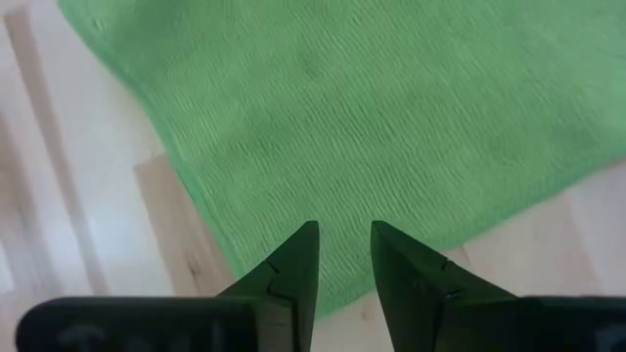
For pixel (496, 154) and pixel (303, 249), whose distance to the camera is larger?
Pixel (496, 154)
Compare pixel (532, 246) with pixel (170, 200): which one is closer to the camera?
Pixel (532, 246)
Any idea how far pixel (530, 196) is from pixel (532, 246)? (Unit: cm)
2.1 centimetres
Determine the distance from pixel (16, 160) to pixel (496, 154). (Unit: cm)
24.7 centimetres
